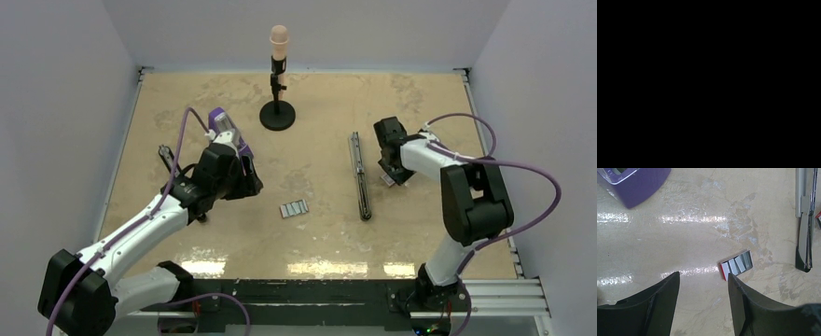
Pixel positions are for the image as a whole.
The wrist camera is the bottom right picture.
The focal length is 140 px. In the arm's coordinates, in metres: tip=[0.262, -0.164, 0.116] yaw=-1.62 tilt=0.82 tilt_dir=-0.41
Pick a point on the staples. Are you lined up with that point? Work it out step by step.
Staples: pixel (736, 265)
Spot straight below the gripper: (685, 261)
Offset right in the picture ≈ 0.103 m
Offset up in the picture ≈ -0.012 m
Picture right, in the arm's axes = (cos(yaw), sin(yaw)) = (cos(-1.62), sin(-1.62)) = (-0.049, -0.999)
Picture up, in the arm's axes = (-sin(yaw), cos(yaw)) = (0.999, -0.049)
Move = offset right × picture right + offset up × picture up = 0.103 × (-0.049, -0.999) + (-0.012) × (0.999, -0.049) = (-0.017, -0.102) m
New position = tip + move = (0.262, -0.164) + (-0.017, -0.102) = (0.245, -0.266) m
Distance to move = √((-0.017)² + (-0.102)²) = 0.103 m
Lined up (within 0.02 m)? 0.103 ≥ 0.02, so no
